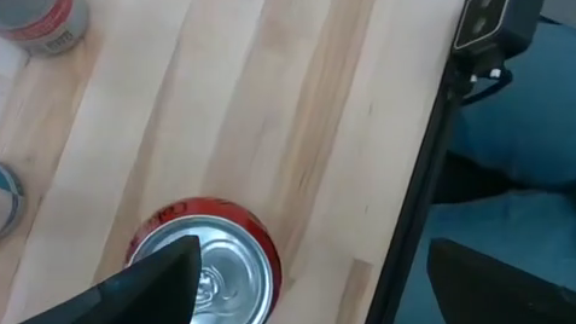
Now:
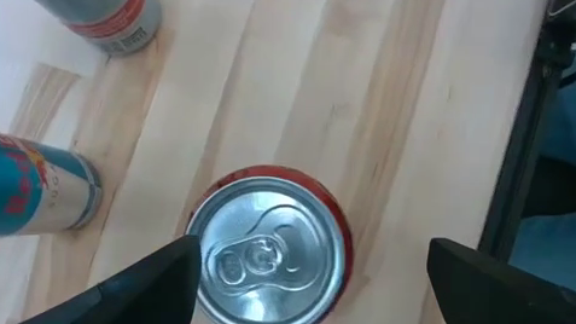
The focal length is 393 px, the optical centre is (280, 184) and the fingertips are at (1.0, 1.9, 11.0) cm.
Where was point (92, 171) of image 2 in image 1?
[14, 179]
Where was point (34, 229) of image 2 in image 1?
out of view
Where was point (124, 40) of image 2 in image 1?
[49, 43]
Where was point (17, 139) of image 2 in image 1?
out of view
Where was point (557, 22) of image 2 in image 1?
[460, 55]
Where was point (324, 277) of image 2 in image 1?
[255, 301]
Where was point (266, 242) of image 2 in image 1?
[203, 274]
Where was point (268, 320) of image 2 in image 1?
out of view
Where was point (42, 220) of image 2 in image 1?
out of view
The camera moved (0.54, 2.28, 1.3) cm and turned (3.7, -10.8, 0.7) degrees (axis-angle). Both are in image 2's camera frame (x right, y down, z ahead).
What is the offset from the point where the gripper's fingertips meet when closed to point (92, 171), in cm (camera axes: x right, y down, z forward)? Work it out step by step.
In image 1: (14, 179)
Lens distortion: small
With the camera's turn undone = (14, 179) rotated by (-3.7, 10.8, -0.7) degrees = (111, 206)
Disparity in y = 206 − 171 = 35 px
Pixels from centre = 206 − 184 = 22 px
Depth = (focal length × move down − pixels from centre × move ahead) / disparity = (393 × 2.28 − 22 × 1.3) / 35 = (896.04 − 28.6) / 35 = 867.44 / 35 = 24.8 cm
Right of the camera = (x − centre x) × depth / focal length = (92 − 280) × 24.8 / 393 = -11.9 cm
Down from the camera = (y − centre y) × depth / focal length = (171 − 184) × 24.8 / 393 = -0.8 cm
From the fingertips = (right, down, depth) − fingertips = (-11.9, -0.8, 24.8) − (1.0, 1.9, 11.0) = (-12.9, -2.7, 13.8) cm
Is that point where the fingertips would close? no
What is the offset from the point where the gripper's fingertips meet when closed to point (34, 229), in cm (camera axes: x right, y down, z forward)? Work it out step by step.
In image 1: out of view, so can't triangulate
Depth ≈ 20.0 cm
Right of the camera ≈ -12.7 cm
Down from the camera ≈ 2.3 cm
From the fingertips = (right, down, depth) − fingertips = (-12.7, 2.3, 20.0) − (1.0, 1.9, 11.0) = (-13.7, 0.4, 9.0) cm
Is that point where the fingertips would close? no
